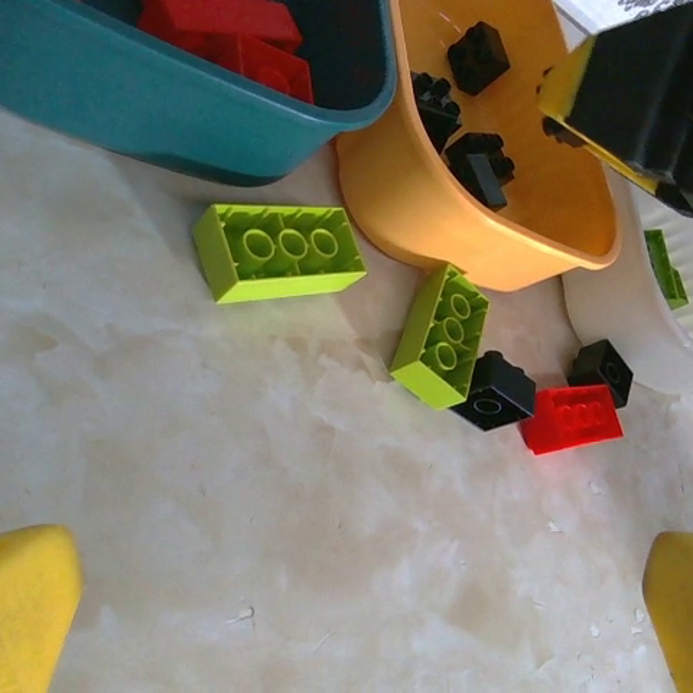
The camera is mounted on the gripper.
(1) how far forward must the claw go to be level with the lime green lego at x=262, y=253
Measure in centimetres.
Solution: 14.4 centimetres
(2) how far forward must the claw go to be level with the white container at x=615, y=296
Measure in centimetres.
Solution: 25.3 centimetres
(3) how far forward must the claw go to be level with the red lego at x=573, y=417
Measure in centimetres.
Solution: 18.8 centimetres
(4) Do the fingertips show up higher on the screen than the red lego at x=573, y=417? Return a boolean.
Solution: False
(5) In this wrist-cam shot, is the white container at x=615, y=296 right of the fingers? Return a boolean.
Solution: True
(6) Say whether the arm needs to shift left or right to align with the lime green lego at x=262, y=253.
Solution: Left
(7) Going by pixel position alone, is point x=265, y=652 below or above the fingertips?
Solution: Below
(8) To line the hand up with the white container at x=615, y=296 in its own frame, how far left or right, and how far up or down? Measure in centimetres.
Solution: 15.3 centimetres to the right; 4.8 centimetres down
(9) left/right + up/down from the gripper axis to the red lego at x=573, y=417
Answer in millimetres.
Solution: 113 millimetres to the right; 93 millimetres down
